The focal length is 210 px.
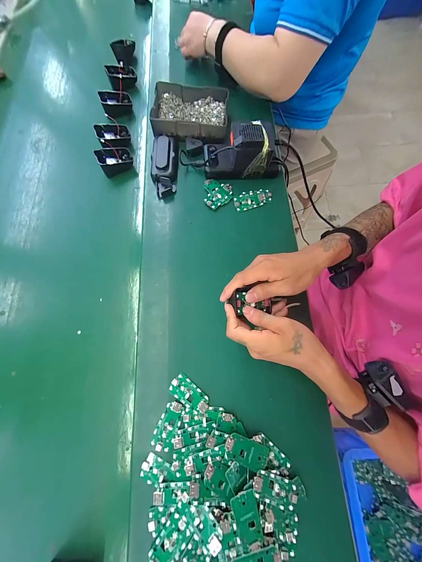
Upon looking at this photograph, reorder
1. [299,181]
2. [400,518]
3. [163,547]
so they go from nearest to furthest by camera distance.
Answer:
[163,547]
[400,518]
[299,181]

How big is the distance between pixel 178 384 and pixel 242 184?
395 mm

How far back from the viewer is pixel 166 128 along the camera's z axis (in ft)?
1.422

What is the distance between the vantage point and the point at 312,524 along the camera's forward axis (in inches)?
10.88

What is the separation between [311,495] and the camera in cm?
28.5

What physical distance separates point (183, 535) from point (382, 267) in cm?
46.4

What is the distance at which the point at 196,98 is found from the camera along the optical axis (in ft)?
1.542

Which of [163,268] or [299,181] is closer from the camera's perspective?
[163,268]

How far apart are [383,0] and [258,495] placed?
2.952 ft

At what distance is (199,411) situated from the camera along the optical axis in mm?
305

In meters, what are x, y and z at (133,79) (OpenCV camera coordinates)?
(-0.187, -0.490, 0.499)

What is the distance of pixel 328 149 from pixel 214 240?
696 millimetres

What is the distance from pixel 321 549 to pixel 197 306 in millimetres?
369

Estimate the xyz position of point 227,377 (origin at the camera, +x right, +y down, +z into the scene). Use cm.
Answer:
(2.6, 15.3, 32.8)

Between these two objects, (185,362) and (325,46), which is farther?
(325,46)

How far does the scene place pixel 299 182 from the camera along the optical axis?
796 millimetres

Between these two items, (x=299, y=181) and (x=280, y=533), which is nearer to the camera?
(x=280, y=533)

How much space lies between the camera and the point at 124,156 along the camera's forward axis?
43.7 centimetres

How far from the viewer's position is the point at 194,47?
0.496 meters

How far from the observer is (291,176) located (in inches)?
30.43

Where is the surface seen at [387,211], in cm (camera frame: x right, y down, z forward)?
(30.0, -11.8, 34.9)

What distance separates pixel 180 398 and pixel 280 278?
23.2cm

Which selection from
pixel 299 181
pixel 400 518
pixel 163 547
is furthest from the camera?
pixel 299 181
